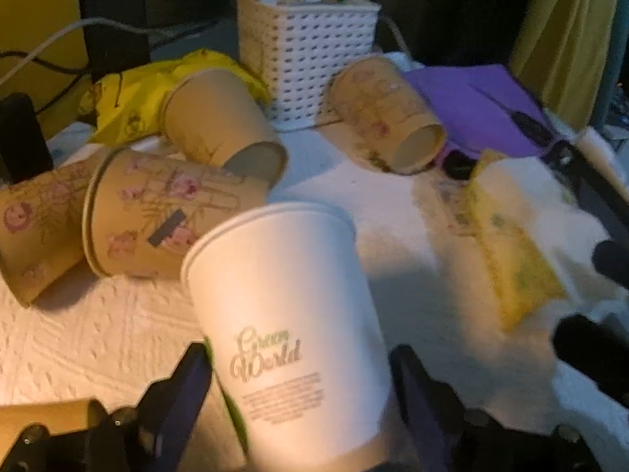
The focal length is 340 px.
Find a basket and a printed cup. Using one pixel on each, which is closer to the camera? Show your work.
Basket: pixel (295, 48), depth: about 20.8 cm
Printed cup: pixel (277, 281), depth: about 9.6 cm
Comparison: 9.6 < 20.8
Closer: printed cup
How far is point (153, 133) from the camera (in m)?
0.214
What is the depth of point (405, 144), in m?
0.238
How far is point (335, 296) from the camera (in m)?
0.100
